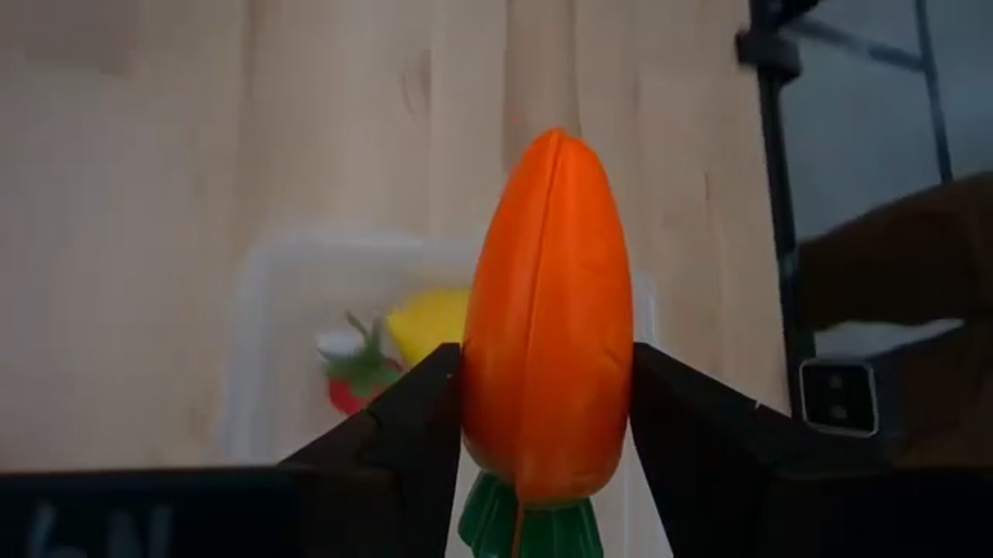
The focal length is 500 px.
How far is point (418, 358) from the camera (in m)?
0.214
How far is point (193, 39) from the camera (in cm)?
23.7
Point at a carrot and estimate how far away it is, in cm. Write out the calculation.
Position in the image: (546, 372)
Opposite edges: (463, 342), (632, 345)
Size in the image = sqrt((632 - 463)**2 + (345 - 342)**2) = 169 px
True size ~ 3.3 cm
Depth = focal length * true size / size in the image = 500 * 3.3 / 169 = 9.8 cm
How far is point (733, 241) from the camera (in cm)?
33.4
